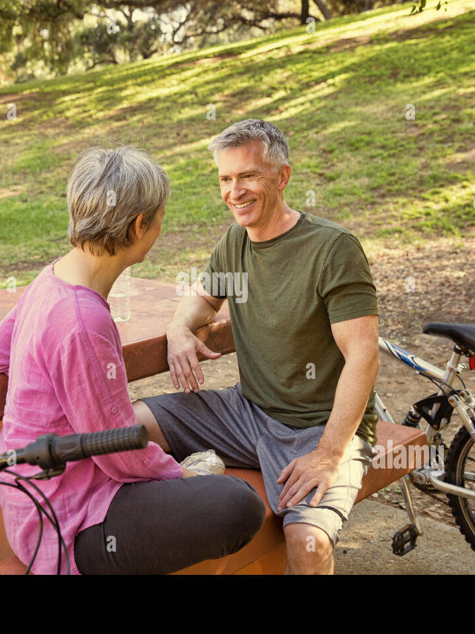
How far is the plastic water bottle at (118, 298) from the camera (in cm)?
355.3
